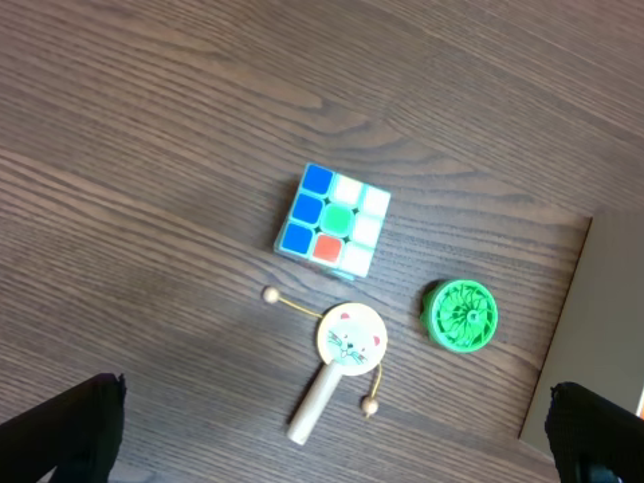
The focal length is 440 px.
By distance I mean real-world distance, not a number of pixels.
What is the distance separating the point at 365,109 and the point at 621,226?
0.715 feet

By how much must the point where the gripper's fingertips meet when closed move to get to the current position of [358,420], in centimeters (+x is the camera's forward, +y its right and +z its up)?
(21.6, 2.4, -9.4)

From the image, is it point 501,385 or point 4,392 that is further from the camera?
point 501,385

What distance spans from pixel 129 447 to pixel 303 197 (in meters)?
0.20

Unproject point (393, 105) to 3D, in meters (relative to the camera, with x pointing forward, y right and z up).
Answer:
(0.337, 0.056, 0.106)

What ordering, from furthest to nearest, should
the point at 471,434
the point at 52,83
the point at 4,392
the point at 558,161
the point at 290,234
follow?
the point at 558,161 → the point at 471,434 → the point at 52,83 → the point at 4,392 → the point at 290,234

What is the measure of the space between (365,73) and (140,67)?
16.4 centimetres

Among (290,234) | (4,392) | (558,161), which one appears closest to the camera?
(290,234)

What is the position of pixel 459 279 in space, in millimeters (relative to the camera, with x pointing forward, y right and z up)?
(331, 106, -29)

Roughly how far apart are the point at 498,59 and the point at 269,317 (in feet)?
0.91

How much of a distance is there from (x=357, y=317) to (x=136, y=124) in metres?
0.20

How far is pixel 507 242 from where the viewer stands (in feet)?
1.12

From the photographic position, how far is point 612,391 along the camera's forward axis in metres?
0.27

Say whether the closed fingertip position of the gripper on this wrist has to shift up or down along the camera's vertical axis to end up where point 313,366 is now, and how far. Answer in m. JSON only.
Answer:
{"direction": "down", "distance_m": 0.055}

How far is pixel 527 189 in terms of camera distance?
1.140ft

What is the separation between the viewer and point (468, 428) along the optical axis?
1.056 feet

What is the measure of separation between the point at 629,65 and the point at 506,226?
0.20 metres

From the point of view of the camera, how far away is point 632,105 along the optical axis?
371mm

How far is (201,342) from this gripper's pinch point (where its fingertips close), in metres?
0.22

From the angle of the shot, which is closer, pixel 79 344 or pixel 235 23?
pixel 79 344

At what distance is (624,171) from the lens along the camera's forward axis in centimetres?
36.3

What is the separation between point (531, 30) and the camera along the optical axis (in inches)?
14.24

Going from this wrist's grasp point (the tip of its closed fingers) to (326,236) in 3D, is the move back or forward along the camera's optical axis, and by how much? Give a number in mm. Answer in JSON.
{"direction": "forward", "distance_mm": 166}

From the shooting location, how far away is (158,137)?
1.011ft

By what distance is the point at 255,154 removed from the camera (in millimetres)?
317

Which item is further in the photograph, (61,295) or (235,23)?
(235,23)

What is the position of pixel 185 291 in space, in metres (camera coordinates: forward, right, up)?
(0.301, -0.093, -0.034)
